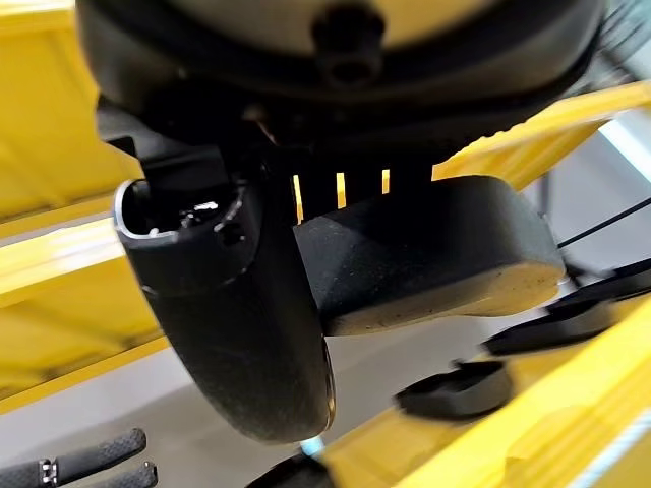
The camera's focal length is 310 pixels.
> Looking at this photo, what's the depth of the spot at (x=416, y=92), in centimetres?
5.3 cm.
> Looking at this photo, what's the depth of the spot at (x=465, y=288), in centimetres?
8.7 cm.
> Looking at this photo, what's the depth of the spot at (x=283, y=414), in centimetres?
8.4 cm.
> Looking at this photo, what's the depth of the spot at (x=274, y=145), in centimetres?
6.5 cm.
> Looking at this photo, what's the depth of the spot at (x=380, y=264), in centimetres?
9.3 cm.
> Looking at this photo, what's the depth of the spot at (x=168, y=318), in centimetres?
6.7 cm.
